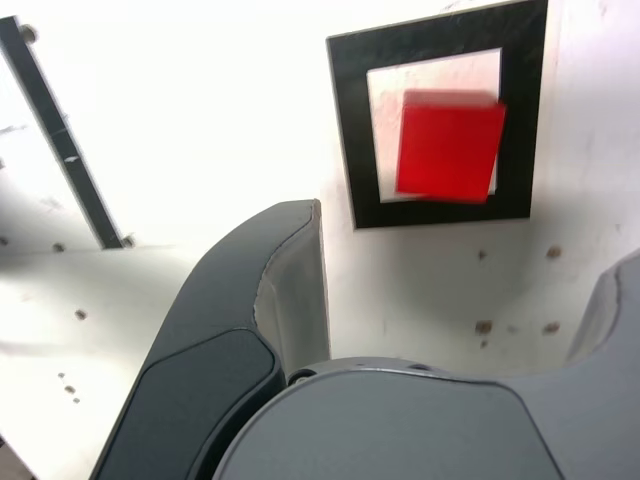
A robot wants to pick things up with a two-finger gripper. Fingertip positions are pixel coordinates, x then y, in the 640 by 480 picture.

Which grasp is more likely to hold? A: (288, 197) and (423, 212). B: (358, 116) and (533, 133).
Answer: B

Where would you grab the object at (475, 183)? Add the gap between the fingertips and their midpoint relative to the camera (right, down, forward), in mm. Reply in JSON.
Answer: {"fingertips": [[377, 133], [507, 140]], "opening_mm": 62, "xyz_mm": [61, -51, 190]}

